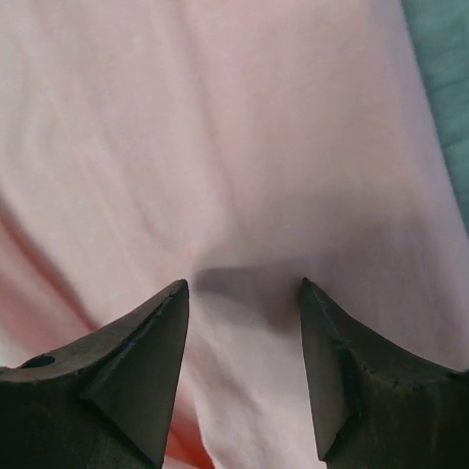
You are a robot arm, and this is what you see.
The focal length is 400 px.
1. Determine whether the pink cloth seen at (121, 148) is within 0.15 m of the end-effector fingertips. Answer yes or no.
Yes.
